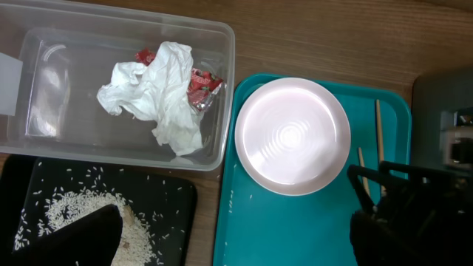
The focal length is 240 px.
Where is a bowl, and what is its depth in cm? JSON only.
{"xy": [293, 136], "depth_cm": 39.6}
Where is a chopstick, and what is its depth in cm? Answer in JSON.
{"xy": [360, 154], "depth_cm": 40.4}
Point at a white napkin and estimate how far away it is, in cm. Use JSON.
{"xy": [146, 89], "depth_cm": 34.5}
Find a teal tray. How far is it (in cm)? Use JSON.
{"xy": [279, 230], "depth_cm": 38.7}
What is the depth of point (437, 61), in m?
0.432
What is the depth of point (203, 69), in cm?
38.9
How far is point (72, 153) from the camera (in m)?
0.355
